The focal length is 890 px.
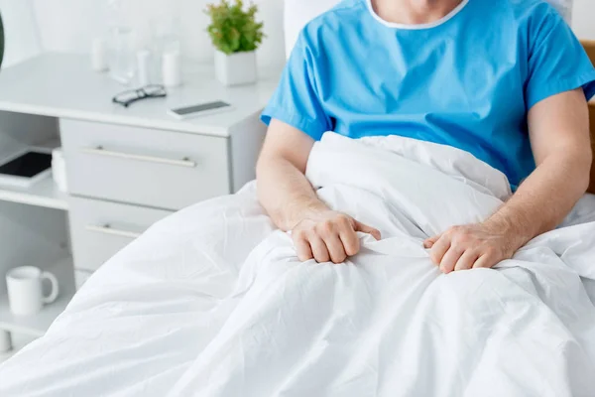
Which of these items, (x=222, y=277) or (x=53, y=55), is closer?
(x=222, y=277)

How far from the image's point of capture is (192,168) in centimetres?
203

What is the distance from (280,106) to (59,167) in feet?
2.34

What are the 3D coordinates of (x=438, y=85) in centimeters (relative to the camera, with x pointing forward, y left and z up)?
(170, -27, 22)

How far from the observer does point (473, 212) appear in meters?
1.48

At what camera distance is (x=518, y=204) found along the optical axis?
151 cm

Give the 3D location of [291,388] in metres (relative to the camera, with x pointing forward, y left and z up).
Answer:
(1.04, 0.01, -0.22)

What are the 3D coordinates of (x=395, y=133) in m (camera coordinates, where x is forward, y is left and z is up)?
(1.73, -0.19, 0.13)

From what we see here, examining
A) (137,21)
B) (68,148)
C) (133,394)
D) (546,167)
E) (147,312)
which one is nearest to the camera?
(133,394)

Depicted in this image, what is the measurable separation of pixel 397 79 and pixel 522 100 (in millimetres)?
241

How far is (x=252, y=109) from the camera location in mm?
2088

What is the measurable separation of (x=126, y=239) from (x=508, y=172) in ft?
3.11

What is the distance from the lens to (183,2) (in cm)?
250

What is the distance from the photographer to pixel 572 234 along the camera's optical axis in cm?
138

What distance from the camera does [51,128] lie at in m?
2.62

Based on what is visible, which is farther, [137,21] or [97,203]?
[137,21]

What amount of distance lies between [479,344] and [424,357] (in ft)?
0.24

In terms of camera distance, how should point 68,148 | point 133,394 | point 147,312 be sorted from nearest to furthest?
point 133,394
point 147,312
point 68,148

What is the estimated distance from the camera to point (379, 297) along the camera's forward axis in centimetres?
124

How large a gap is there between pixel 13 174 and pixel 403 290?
1407 millimetres

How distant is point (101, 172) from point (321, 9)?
2.13ft

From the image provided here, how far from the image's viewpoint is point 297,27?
2.07 meters

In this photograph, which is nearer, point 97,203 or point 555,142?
point 555,142
